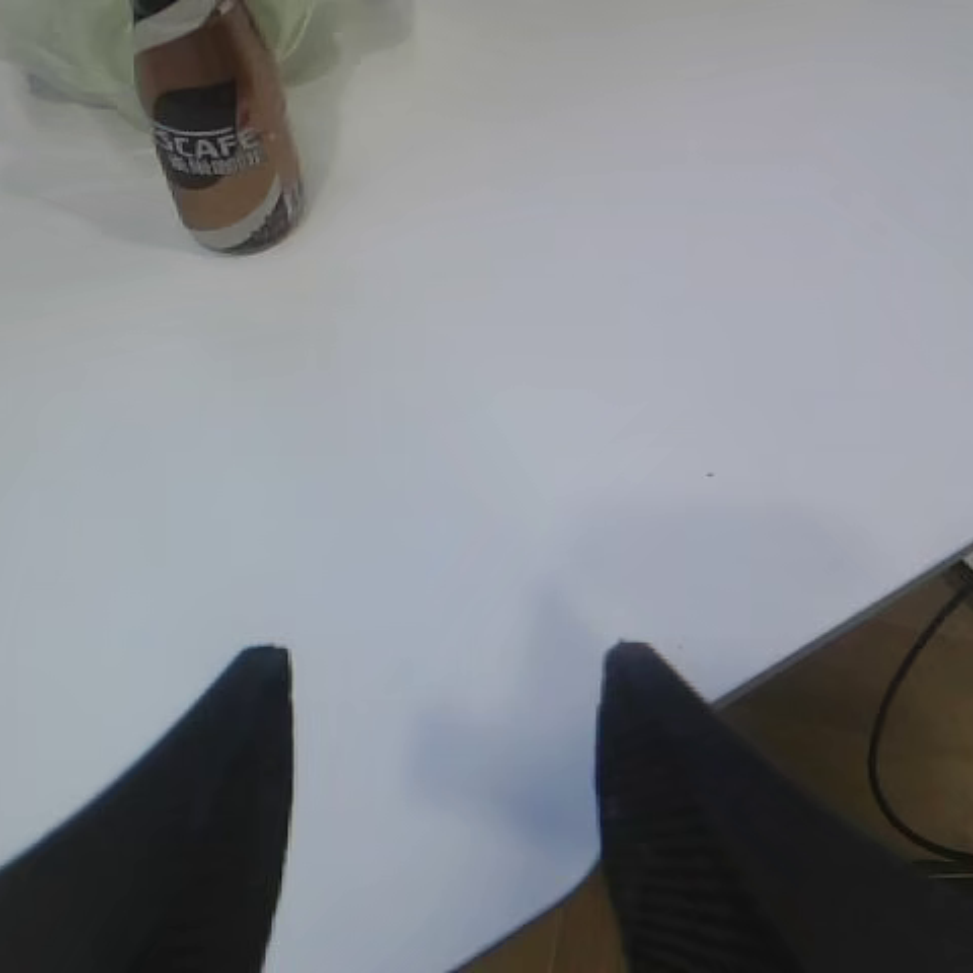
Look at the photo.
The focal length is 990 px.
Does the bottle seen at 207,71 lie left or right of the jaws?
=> left
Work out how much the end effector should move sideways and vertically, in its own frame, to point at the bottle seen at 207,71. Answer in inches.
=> left: 3.4 in, then up: 2.8 in
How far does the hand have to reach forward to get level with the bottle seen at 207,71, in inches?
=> 12.0 in
